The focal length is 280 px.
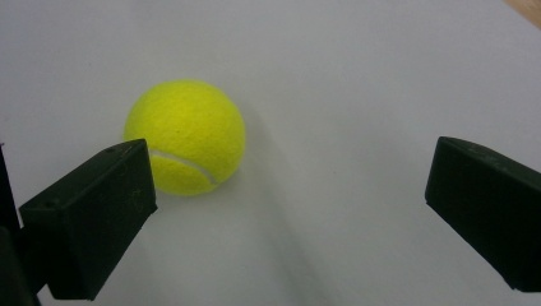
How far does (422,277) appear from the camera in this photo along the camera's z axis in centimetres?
17.2

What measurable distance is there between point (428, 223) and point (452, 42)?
0.648 feet

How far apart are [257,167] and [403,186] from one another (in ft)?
0.348

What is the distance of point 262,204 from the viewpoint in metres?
0.183

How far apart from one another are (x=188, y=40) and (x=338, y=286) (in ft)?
0.736

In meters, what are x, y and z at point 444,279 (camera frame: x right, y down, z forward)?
(0.109, 0.080, 0.172)

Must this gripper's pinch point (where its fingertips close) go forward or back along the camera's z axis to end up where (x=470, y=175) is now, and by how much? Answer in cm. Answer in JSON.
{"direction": "back", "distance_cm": 3.8}

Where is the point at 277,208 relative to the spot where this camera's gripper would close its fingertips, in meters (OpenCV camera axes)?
(-0.004, 0.030, 0.071)

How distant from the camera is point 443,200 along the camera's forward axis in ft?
0.274

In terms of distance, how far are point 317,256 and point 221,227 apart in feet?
0.204

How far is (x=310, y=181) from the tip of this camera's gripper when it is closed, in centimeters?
8.5

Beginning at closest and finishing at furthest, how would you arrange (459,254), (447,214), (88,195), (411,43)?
(88,195) → (447,214) → (459,254) → (411,43)

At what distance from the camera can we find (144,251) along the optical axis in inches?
6.44

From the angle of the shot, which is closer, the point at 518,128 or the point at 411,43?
the point at 518,128

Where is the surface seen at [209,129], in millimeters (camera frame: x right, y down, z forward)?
(-30, -11, 137)

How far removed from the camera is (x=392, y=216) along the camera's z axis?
0.188 metres

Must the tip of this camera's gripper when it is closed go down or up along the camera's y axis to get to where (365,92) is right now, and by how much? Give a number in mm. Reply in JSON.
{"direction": "up", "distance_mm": 58}

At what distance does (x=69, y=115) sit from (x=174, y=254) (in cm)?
12.8

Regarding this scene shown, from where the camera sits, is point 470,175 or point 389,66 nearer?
point 470,175

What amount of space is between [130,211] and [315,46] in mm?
225

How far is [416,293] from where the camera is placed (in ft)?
0.548

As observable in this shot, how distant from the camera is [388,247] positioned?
0.178m

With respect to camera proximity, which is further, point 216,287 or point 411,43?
point 411,43

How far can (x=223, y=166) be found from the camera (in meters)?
0.147

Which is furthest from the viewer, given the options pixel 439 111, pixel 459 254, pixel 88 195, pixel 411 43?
pixel 411 43

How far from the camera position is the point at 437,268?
0.573 feet

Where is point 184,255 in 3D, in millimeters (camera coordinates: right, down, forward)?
(-51, 61, 165)
